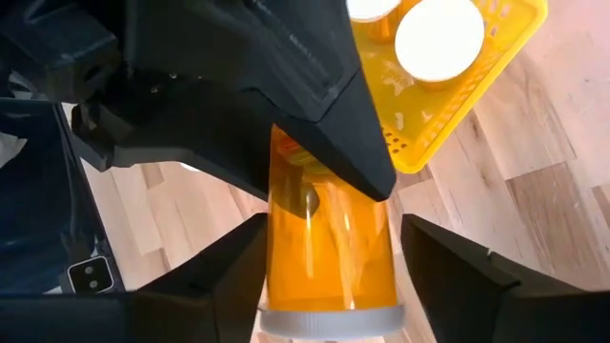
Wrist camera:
The camera is separated from the spot at x=272, y=41 by seven centimetres.
The camera is separated from the spot at x=545, y=23 by twenty centimetres.
The camera is separated from the spot at x=197, y=138 by twelve centimetres.
The camera is separated from the spot at x=384, y=59 by twenty-four centimetres.
The camera is separated from the spot at x=270, y=214 by ten centimetres.
The camera is separated from the spot at x=213, y=77 by seven centimetres.
Measured point to point, the spot at x=412, y=27 and the spot at x=270, y=214 are fourteen centimetres apart.
